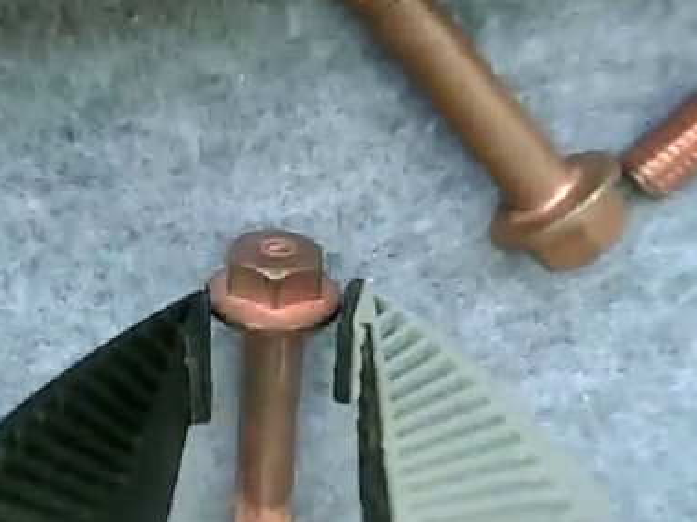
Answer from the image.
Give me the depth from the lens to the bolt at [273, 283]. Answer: 112 mm
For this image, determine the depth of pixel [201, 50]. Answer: 112 mm
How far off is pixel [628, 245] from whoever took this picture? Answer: 131 mm
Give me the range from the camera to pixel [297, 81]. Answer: 115 mm
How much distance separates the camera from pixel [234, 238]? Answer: 118 mm
